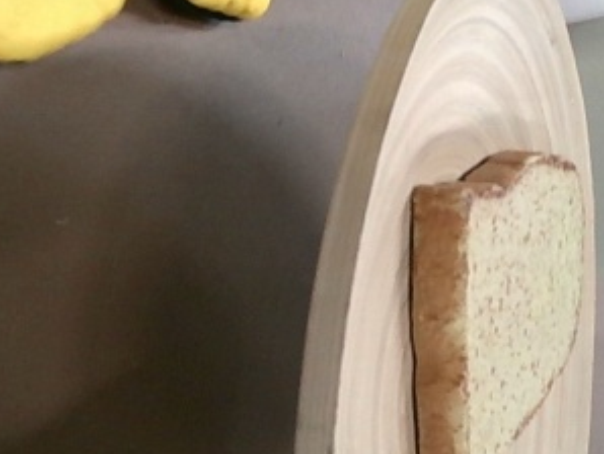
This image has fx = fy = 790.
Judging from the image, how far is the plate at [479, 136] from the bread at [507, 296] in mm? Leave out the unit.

53

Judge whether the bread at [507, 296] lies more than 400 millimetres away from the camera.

No.

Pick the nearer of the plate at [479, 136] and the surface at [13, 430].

surface at [13, 430]

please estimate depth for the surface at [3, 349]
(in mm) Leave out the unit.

212

